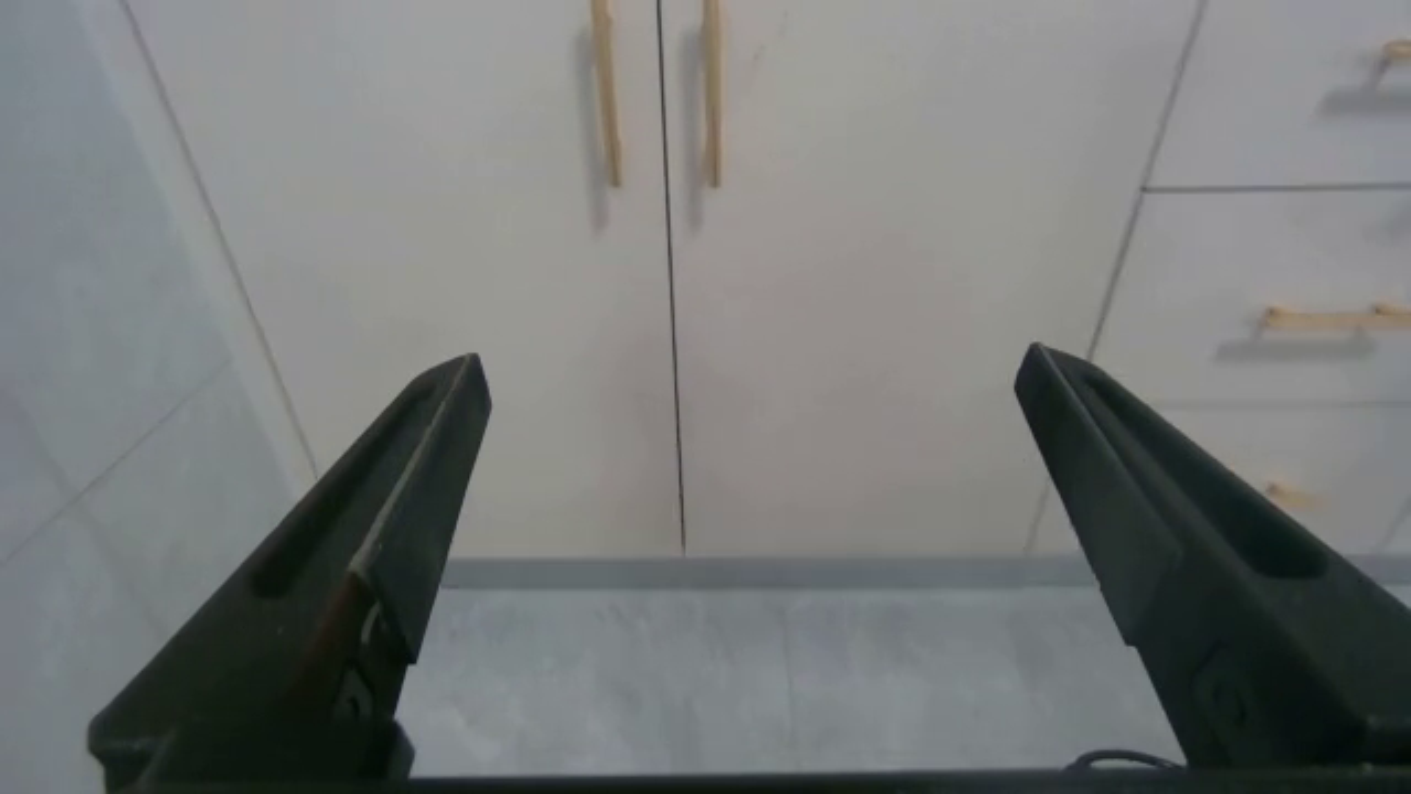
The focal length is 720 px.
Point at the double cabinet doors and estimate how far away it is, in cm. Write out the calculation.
Position in the image: (885, 287)
Endpoints: (243, 279), (1107, 279)
Apparent size = 1107 - 243 = 864 px
True size ≈ 78.3 cm
Depth = focal length · true size / apparent size = 720 · 78.3 / 864 = 65.2 cm
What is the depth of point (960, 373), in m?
0.71
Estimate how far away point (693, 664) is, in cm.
85.0
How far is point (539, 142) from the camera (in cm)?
57.3
